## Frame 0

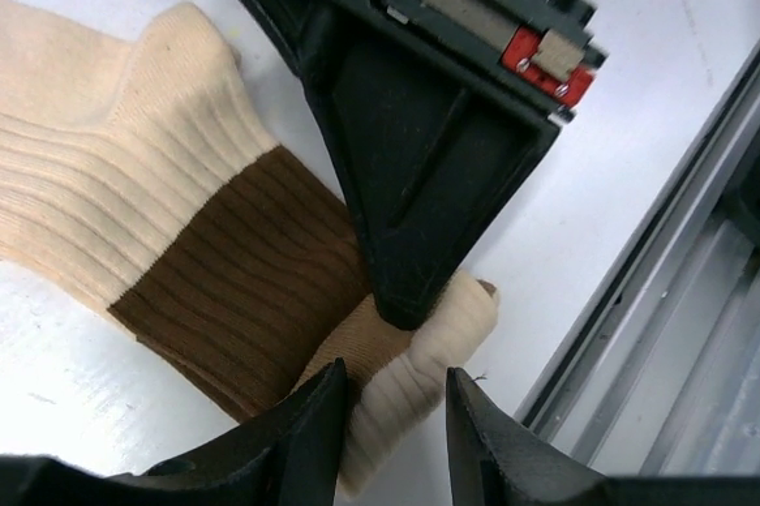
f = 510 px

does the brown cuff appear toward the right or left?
Left.
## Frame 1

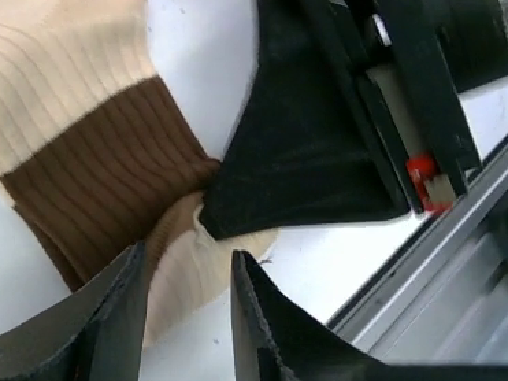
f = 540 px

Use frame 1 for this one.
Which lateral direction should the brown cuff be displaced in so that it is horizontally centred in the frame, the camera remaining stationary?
Right.
